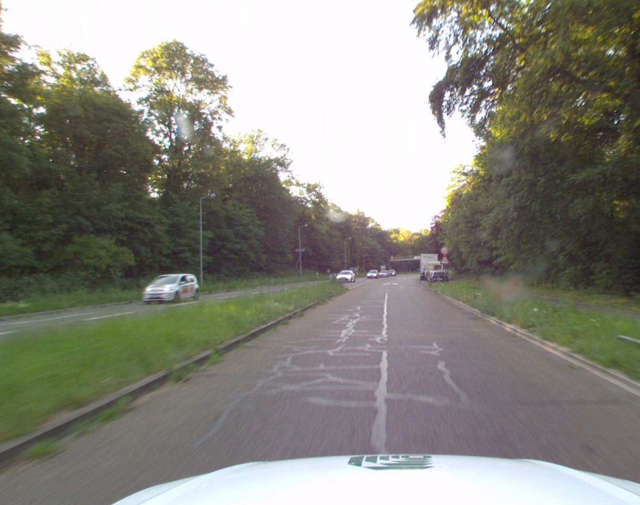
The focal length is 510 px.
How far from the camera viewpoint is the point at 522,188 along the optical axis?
57.8ft

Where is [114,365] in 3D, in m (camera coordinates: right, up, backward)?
(-2.61, -1.45, -6.98)

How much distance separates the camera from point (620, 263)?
59.0ft

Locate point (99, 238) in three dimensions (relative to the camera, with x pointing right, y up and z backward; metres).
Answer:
(-14.70, 0.93, -36.94)

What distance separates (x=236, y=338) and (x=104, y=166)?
3319cm

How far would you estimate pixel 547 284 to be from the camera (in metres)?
30.7

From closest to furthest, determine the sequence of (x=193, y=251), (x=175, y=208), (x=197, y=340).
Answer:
(x=197, y=340)
(x=193, y=251)
(x=175, y=208)

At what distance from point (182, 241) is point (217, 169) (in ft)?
26.8

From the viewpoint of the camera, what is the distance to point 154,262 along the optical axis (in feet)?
150

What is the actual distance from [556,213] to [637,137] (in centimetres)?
346

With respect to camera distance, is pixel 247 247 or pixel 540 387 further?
pixel 247 247

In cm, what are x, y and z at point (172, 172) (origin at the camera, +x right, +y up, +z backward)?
(-1571, 853, -5830)

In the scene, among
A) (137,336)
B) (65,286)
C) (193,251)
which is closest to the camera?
(137,336)

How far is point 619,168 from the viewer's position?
49.5 ft

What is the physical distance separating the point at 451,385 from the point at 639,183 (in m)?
12.6

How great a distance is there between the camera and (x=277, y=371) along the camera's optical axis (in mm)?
7936

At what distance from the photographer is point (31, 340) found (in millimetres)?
7439

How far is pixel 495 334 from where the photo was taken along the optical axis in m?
11.5

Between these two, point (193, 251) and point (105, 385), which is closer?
point (105, 385)

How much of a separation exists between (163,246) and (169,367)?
3651cm

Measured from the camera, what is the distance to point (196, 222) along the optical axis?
5002cm

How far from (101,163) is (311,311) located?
29.6 metres

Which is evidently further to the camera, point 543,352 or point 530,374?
point 543,352
